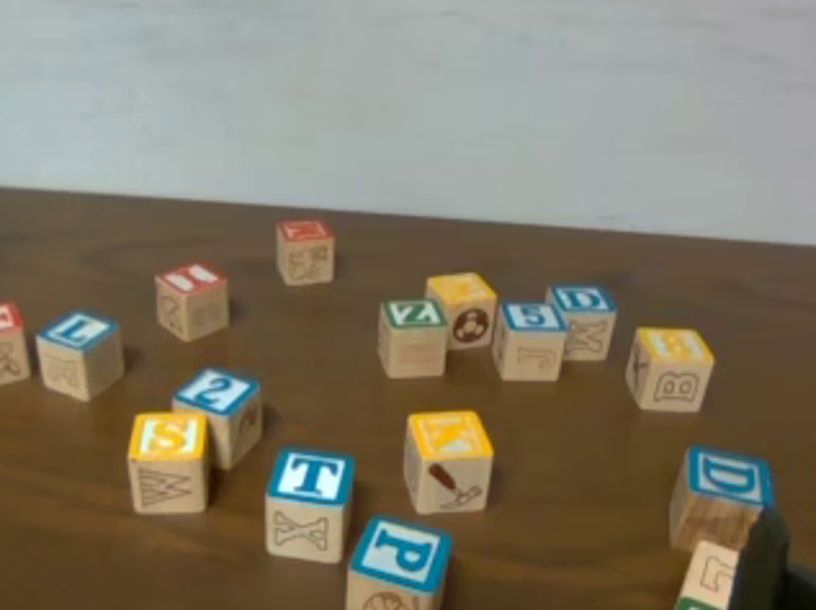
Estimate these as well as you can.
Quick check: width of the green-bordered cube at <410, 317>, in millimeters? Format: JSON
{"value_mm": 34}
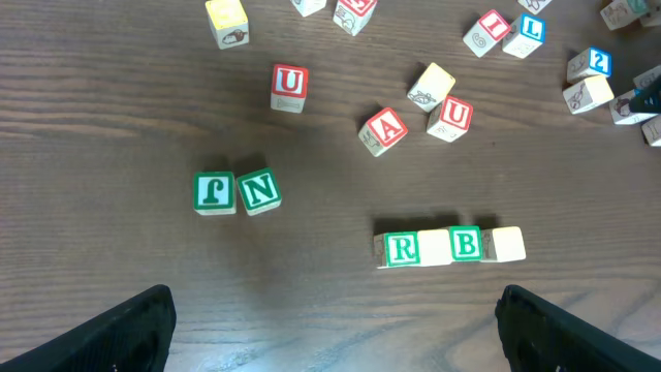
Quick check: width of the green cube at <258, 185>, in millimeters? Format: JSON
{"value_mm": 29}
